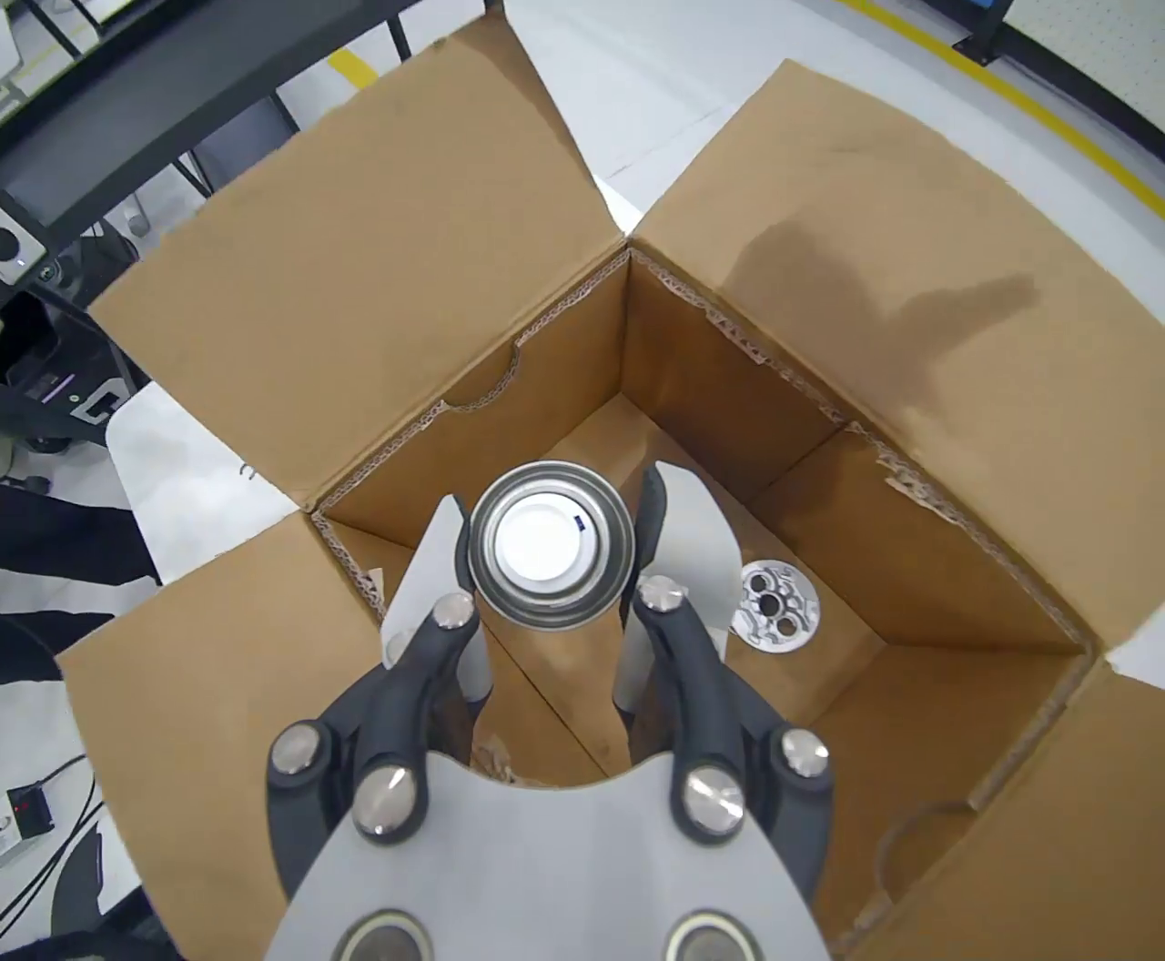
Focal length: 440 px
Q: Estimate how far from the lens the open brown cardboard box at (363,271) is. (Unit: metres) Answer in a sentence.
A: The open brown cardboard box at (363,271) sits 0.197 metres from the camera.
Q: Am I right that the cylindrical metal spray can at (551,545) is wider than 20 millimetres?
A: Yes.
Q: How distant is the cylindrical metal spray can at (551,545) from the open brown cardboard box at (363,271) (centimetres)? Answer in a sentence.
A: Taking depth into account, the open brown cardboard box at (363,271) and the cylindrical metal spray can at (551,545) are 17.0 centimetres apart.
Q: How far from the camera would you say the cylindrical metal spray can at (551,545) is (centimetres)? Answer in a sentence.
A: The cylindrical metal spray can at (551,545) is at a depth of 10.3 centimetres.
